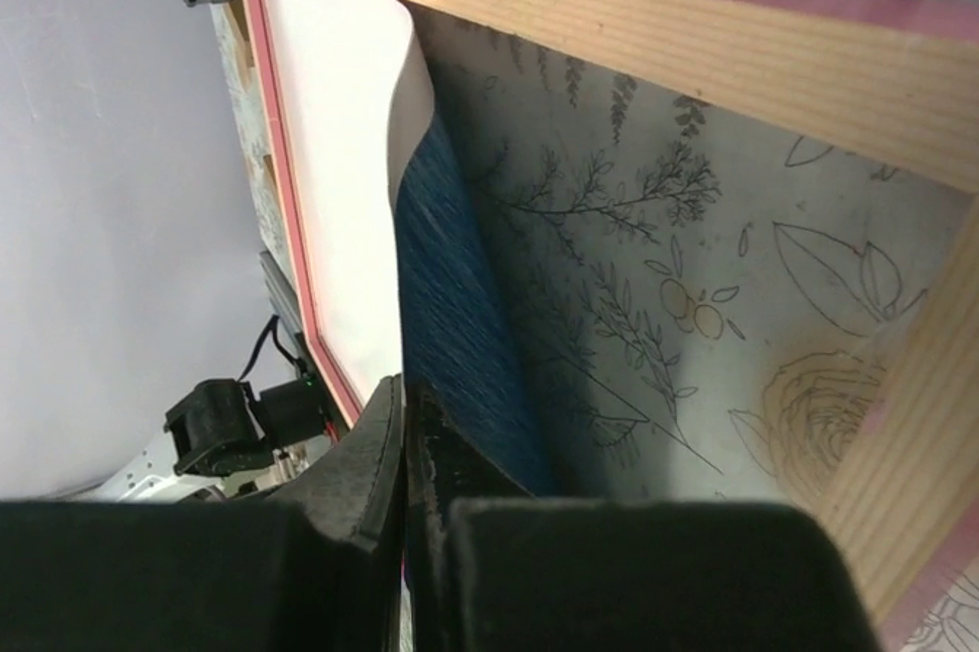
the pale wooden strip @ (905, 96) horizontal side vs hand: right
